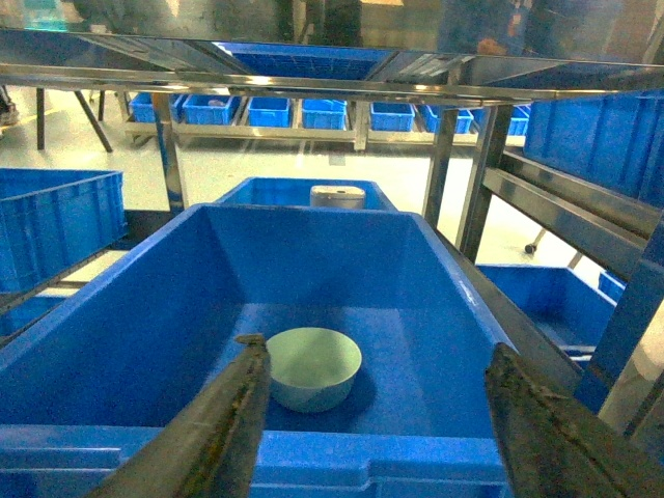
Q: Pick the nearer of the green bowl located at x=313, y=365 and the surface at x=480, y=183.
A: the green bowl located at x=313, y=365
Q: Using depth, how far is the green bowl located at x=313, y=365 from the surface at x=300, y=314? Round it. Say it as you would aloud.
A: fourteen centimetres
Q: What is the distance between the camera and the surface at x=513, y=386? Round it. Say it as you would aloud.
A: eight centimetres
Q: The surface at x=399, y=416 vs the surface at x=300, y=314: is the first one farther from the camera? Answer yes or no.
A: no
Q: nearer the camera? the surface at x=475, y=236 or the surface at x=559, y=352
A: the surface at x=559, y=352
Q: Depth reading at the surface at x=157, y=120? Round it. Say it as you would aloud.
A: ninety-four centimetres
